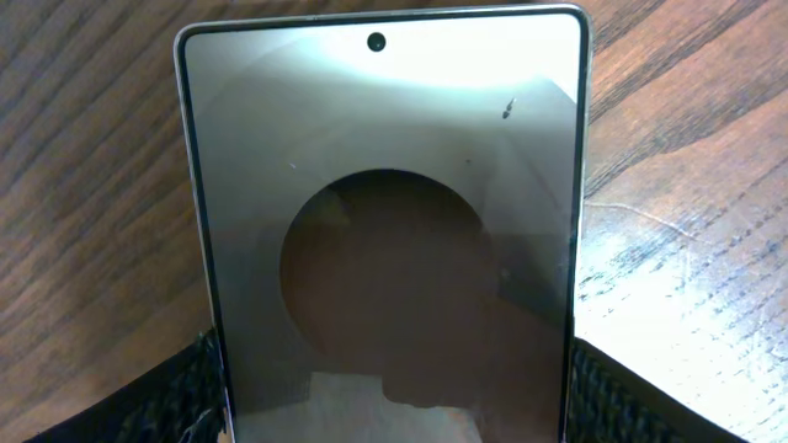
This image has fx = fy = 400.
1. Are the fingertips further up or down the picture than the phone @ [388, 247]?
down
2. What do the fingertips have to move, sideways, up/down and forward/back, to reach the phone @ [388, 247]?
left by 0 centimeters, up by 3 centimeters and back by 0 centimeters
